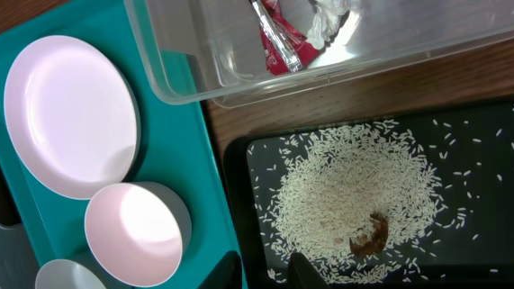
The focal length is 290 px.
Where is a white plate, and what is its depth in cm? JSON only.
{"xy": [70, 109], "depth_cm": 34.8}
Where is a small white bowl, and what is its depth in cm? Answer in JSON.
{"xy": [138, 221], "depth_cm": 35.1}
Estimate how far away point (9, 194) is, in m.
0.403
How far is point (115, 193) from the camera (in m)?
0.321
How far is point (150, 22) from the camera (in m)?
0.209
